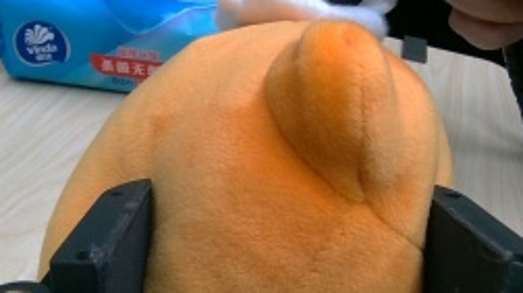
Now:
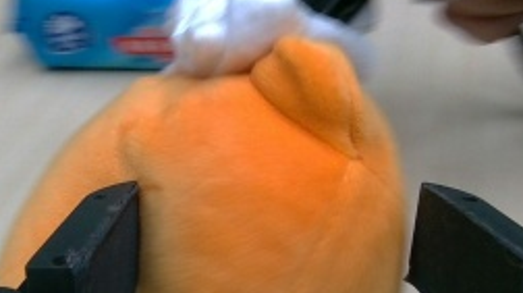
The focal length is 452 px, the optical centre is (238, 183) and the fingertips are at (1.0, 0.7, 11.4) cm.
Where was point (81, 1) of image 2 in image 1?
[62, 13]
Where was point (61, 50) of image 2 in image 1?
[32, 62]
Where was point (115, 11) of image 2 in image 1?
[94, 28]
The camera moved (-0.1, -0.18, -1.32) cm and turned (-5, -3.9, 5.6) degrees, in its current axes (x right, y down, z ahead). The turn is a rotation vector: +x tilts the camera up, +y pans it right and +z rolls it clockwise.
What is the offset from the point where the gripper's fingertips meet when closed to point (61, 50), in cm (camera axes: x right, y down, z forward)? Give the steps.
Same point in image 1: (32, 62)
Lens distortion: small
Corrected for the turn = (32, 62) rotated by (5, 3.9, -5.6) degrees = (51, 42)
Parallax in x = 51 - 61 = -10 px
Pixels from centre = 51 - 238 = -187 px
Depth = (focal length * move right - pixels from centre * move ahead) / parallax = (452 * (-0.1) - (-187) * (-1.32)) / (-10) = (-45.2 - 246.84) / (-10) = -292.04 / (-10) = 29.2 cm
Right of the camera = (x - centre x) * depth / focal length = (61 - 238) * 29.2 / 452 = -11.4 cm
Down from the camera = (y - centre y) * depth / focal length = (50 - 183) * 29.2 / 452 = -8.6 cm
From the fingertips = (right, down, depth) - fingertips = (-11.4, -8.6, 29.2) - (1.0, 0.7, 11.4) = (-12.4, -9.3, 17.8) cm
Between the fingers? no
